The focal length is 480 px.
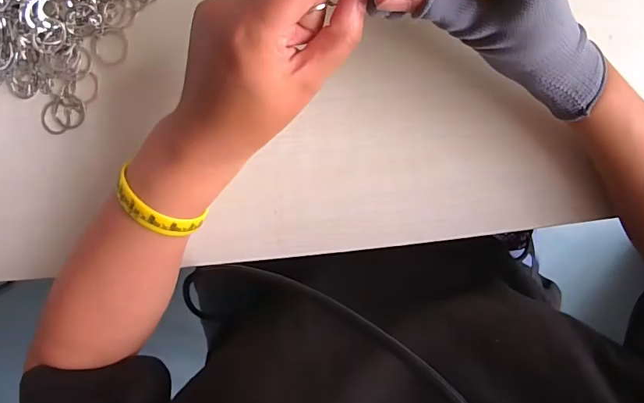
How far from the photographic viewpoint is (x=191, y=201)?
26.0 cm

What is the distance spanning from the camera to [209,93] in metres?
0.226

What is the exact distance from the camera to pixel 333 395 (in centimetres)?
24.1

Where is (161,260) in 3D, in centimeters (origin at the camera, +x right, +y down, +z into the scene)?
(-10.2, 3.7, 29.3)

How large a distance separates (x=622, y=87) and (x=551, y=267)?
1.036 meters

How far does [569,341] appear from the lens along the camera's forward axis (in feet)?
0.804

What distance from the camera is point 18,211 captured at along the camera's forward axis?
12.76 inches

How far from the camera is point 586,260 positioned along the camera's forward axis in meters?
1.172

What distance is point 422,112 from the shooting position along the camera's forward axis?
1.011ft

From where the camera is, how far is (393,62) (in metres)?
0.296

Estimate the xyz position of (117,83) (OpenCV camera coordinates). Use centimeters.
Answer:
(-14.0, -8.3, 30.4)

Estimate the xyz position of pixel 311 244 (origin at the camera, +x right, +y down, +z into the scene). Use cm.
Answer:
(-0.7, 2.9, 33.1)

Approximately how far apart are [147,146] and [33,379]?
183 mm

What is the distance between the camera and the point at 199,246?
32.5cm

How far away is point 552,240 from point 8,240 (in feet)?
4.023
